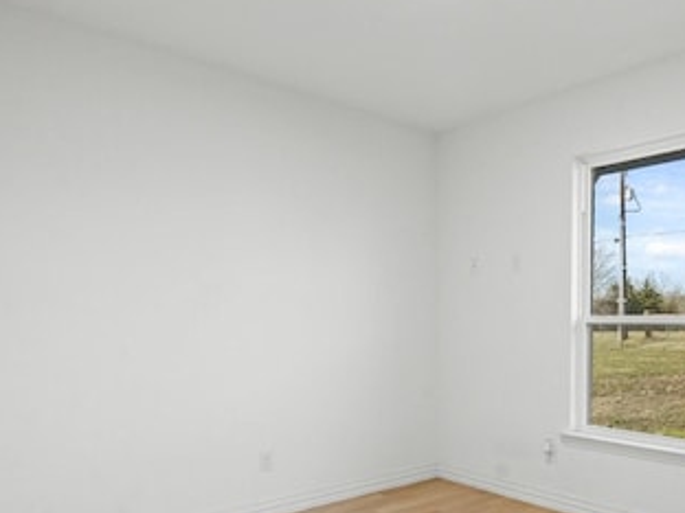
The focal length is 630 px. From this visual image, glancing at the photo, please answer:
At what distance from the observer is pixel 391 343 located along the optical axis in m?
4.73

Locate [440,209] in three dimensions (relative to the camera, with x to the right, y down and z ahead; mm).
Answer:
(808, -368, 5055)

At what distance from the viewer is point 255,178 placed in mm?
4237

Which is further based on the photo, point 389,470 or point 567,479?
point 389,470

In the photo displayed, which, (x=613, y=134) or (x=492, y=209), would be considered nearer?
(x=613, y=134)

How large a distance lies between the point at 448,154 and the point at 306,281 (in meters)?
1.60

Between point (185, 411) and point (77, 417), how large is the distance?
21.5 inches

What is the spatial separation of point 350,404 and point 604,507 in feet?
6.18

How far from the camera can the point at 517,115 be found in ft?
14.6

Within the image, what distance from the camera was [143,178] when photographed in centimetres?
384

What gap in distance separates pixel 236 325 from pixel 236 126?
4.03ft

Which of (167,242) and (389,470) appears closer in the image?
(167,242)

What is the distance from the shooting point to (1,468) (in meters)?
3.29

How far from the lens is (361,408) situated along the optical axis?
4510 mm

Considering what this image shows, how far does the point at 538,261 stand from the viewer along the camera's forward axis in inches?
163

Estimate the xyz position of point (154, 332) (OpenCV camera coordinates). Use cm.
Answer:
(-101, 45, 378)

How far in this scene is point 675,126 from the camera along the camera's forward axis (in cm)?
339

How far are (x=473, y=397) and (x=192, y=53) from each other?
9.48ft

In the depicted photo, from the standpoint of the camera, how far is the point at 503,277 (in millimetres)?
4392

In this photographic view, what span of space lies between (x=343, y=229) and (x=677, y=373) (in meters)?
2.45

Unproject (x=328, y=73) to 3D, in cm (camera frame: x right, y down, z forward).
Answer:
(-4, -111, 414)
